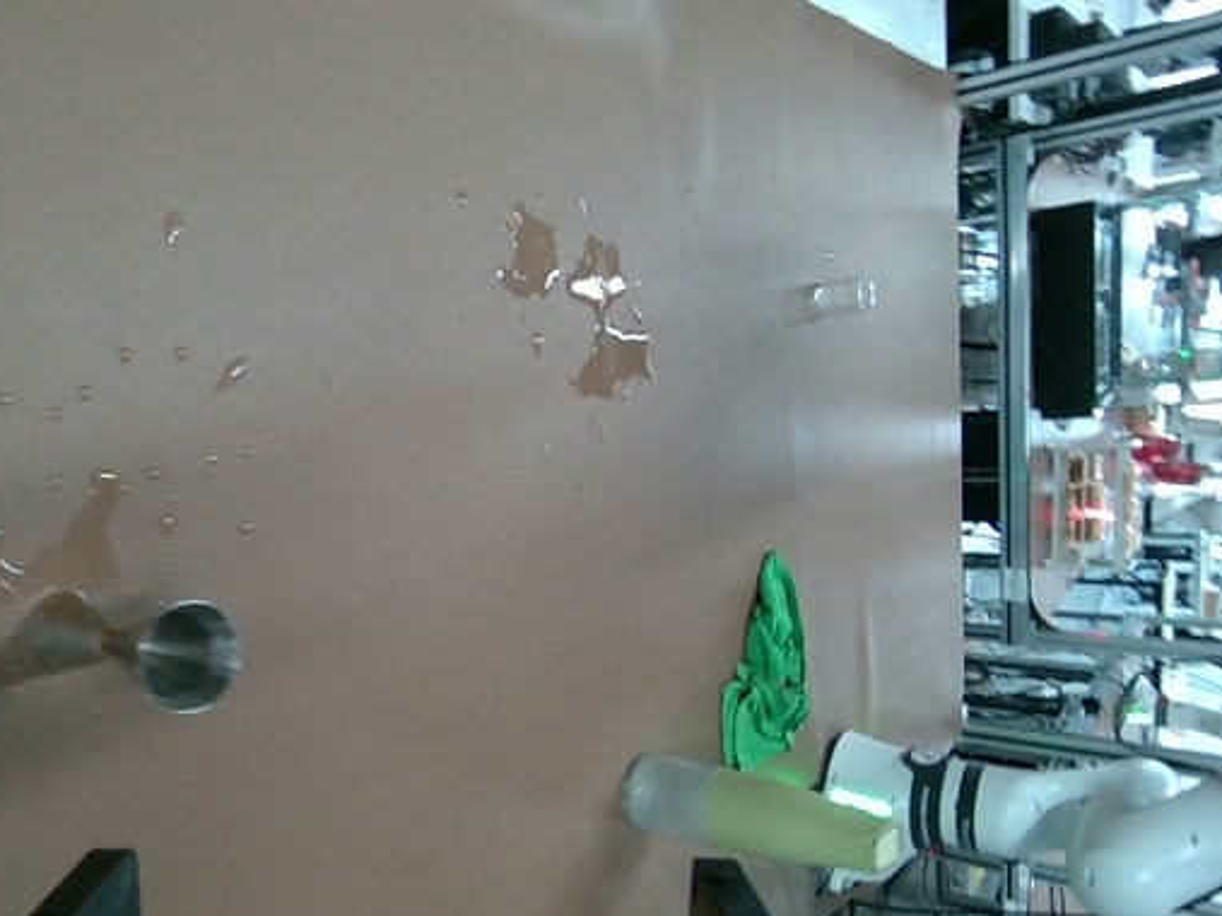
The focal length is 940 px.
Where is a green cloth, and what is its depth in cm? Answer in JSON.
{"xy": [765, 707], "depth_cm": 106.6}
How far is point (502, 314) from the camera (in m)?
0.72
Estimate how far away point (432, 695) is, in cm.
68.1
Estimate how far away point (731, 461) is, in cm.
102.1
